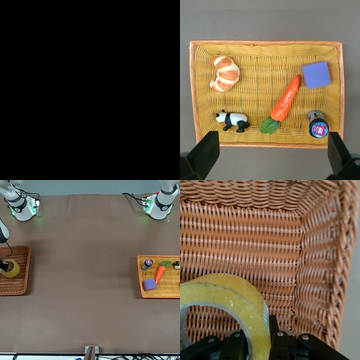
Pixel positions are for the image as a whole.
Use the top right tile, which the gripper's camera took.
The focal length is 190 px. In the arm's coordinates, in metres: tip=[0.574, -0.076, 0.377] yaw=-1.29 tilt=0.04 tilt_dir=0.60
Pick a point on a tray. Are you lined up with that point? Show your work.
Tray: at (194, 90)
Where the gripper would land: (283, 87)
Offset right in the image ≈ -0.233 m
Offset up in the image ≈ 0.006 m
Image right, in the arm's axes = (cos(yaw), sin(yaw)) = (cos(-1.29), sin(-1.29)) = (0.277, -0.961)
Image up, in the arm's axes = (-sin(yaw), cos(yaw)) = (0.961, 0.277)
Move = offset right × image right + offset up × image up = -0.233 × (0.277, -0.961) + 0.006 × (0.961, 0.277) = (-0.059, 0.226) m
New position = tip + move = (0.574, -0.076) + (-0.059, 0.226) = (0.515, 0.150) m
Length of the move = √((-0.059)² + 0.226²) = 0.234 m
Lined up (within 0.02 m)? 0.234 ≥ 0.02, so no
